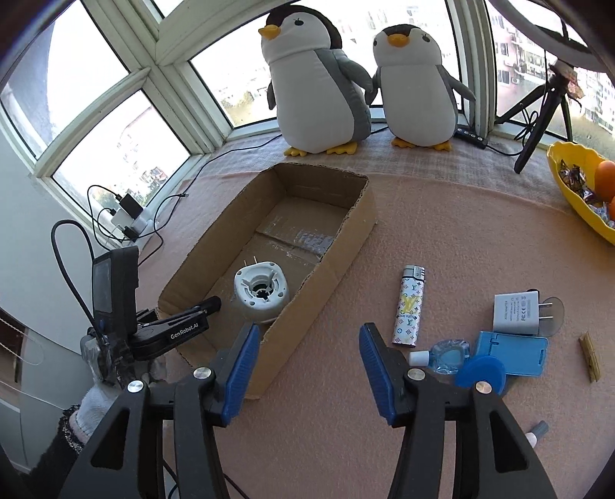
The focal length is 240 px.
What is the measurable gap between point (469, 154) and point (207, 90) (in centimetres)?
67.5

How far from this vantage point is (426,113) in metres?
0.27

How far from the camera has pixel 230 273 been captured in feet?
1.04

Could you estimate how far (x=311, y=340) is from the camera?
232 millimetres

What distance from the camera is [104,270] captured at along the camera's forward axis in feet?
0.50

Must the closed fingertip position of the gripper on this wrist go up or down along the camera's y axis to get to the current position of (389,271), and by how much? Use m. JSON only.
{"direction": "up", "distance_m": 0.031}

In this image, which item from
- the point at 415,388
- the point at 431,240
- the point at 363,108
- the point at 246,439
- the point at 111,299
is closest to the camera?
the point at 415,388

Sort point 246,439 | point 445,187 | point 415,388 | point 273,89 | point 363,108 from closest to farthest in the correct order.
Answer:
point 415,388 → point 246,439 → point 445,187 → point 363,108 → point 273,89

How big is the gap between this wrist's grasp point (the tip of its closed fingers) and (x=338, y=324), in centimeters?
10.7

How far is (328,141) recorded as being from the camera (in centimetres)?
37.6

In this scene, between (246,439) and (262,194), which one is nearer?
(246,439)

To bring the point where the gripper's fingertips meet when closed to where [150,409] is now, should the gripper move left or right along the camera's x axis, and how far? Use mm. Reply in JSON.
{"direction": "left", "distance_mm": 55}

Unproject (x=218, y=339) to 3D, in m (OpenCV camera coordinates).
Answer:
(-0.110, 0.089, 0.266)

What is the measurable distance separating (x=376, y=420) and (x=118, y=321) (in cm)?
23.6

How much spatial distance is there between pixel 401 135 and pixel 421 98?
8.1cm

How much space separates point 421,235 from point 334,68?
289 millimetres

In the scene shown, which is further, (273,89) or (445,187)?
(273,89)

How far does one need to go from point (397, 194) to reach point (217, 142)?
1.944 feet

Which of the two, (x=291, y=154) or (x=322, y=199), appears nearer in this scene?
(x=322, y=199)

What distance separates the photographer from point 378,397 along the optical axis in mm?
75

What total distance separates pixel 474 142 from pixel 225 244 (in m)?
0.44

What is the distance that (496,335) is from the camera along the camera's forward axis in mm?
154

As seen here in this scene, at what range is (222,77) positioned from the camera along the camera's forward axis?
17.92 inches

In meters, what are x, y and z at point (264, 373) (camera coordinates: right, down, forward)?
(-0.040, 0.096, 0.197)

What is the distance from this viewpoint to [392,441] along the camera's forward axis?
0.15 meters

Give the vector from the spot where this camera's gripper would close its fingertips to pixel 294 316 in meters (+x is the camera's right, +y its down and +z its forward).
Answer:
(-0.013, 0.005, 0.069)

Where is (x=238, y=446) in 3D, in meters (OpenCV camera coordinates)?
(-0.074, 0.191, 0.191)
